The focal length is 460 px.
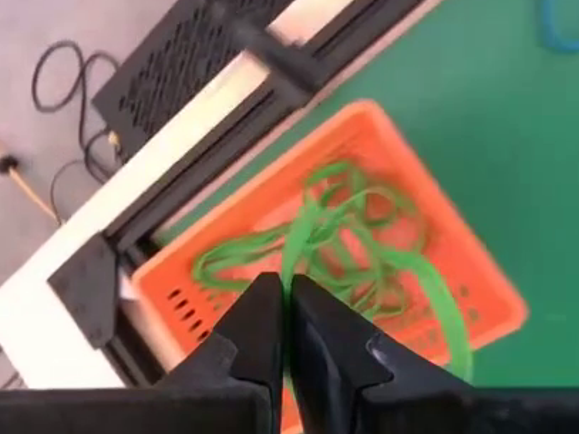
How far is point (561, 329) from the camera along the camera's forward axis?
0.799ft

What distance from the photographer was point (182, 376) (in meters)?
0.060

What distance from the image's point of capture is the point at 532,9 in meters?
0.223

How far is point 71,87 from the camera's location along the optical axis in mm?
1247

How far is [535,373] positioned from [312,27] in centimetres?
21.3

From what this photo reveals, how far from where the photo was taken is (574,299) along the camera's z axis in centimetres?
24.0

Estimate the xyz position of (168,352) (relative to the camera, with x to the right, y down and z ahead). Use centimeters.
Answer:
(-8.2, 9.1, 30.2)

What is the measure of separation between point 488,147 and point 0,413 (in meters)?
0.242

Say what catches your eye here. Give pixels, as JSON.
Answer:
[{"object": "green rubber band", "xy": [303, 234]}]

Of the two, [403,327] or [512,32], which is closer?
[512,32]

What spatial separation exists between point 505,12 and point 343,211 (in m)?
0.120

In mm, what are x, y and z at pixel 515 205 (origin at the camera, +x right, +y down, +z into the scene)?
(110, -6, 239)

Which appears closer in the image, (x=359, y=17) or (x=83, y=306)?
(x=359, y=17)

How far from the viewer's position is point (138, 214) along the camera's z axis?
279mm

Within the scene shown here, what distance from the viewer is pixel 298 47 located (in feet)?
0.744

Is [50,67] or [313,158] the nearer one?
[313,158]

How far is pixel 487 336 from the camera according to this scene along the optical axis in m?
0.197

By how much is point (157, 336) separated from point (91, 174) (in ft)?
3.607
